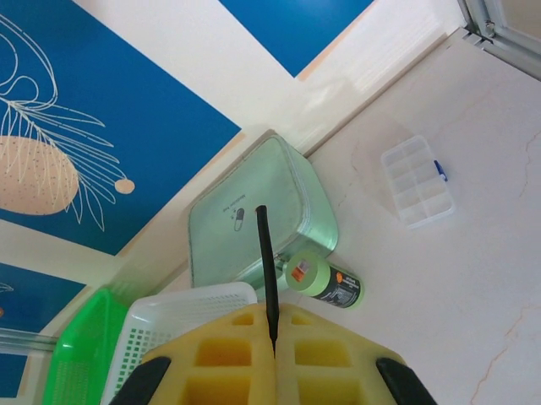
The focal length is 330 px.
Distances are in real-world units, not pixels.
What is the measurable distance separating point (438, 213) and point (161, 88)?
424mm

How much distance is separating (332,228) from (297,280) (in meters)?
0.13

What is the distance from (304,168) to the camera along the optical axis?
53.7cm

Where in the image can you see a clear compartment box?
(416, 180)

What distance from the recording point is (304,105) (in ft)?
1.90

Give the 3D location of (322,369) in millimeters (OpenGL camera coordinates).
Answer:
(10, -31, -61)

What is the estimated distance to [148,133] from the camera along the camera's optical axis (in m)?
0.55

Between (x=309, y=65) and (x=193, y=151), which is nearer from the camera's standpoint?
(x=309, y=65)

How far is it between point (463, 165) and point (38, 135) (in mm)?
613

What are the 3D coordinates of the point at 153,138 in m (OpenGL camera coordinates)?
(-0.194, 0.107, -0.557)

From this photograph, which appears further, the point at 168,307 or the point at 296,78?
the point at 168,307

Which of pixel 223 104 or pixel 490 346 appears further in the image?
pixel 223 104

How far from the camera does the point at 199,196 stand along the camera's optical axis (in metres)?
0.67

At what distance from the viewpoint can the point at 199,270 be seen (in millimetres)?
565

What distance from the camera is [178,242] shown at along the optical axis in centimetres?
74.9

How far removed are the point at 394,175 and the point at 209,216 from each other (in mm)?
324

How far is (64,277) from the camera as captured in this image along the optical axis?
0.74 metres

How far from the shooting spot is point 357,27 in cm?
50.2
